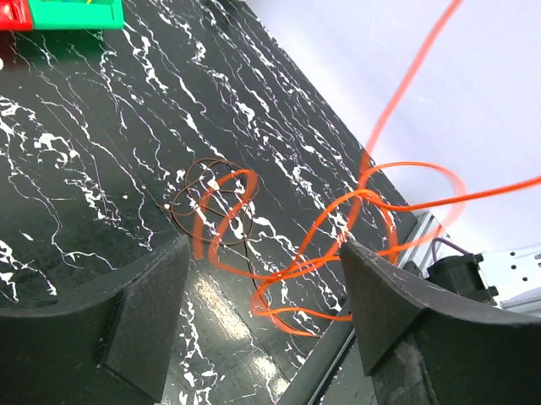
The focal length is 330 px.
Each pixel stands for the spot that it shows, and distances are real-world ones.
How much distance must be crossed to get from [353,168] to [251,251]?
350mm

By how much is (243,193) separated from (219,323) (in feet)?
0.62

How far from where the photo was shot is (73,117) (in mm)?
390

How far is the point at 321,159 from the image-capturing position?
0.64 meters

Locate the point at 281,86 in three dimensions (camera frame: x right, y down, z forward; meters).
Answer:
(0.021, -0.251, 0.691)

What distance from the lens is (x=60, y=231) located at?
0.32 m

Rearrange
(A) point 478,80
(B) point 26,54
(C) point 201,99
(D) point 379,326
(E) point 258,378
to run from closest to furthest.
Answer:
(D) point 379,326, (E) point 258,378, (B) point 26,54, (C) point 201,99, (A) point 478,80

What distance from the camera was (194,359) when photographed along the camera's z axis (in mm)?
338

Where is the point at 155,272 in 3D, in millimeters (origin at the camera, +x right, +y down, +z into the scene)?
(-37, 21, 104)

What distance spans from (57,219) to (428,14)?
71.6cm

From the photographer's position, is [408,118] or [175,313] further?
[408,118]

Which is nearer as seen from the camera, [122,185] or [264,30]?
[122,185]

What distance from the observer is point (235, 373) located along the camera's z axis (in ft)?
1.16

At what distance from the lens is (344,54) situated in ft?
2.46

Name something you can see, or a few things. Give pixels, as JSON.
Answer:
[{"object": "orange cable", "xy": [414, 166]}]

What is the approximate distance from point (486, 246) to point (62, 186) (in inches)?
32.69

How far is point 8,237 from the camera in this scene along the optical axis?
0.975 feet

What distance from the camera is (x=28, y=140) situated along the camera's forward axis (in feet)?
1.14
